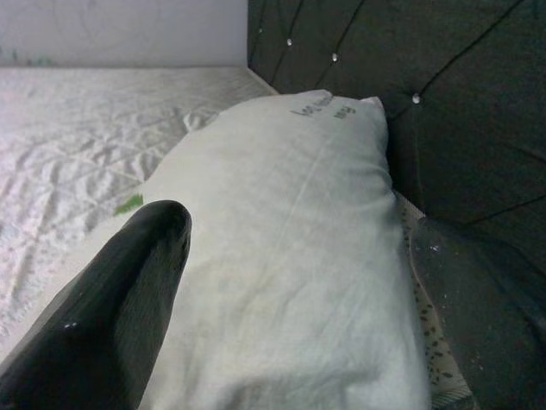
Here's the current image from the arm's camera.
The spot at pixel column 116, row 288 vs the spot at pixel column 358, row 270: is the first one farther from the camera? (Y/N)
Answer:
N
between the spot at pixel column 360, row 338 and the spot at pixel column 353, row 244 which is further from camera
Answer in a sentence.
Answer:
Comparing the spot at pixel column 353, row 244 and the spot at pixel column 360, row 338, the more distant object is the spot at pixel column 353, row 244.
Identify the one closer to the camera: the spot at pixel column 521, row 335 or the spot at pixel column 0, row 129. Answer in a sentence.
Answer:
When the spot at pixel column 521, row 335 and the spot at pixel column 0, row 129 are compared by distance to the camera, the closer is the spot at pixel column 521, row 335.
Tell me how far into the scene the pillow seen at column 291, row 248 sits, measured from the camera. In meters, please. Answer in a sentence.
Answer:
Measured from the camera, the pillow seen at column 291, row 248 is 0.274 metres away.
What distance separates the spot at pixel column 467, row 374 from the camera, in meters? Answer in a sentence.
Answer:
The distance from the camera to the spot at pixel column 467, row 374 comes out to 0.075 metres.
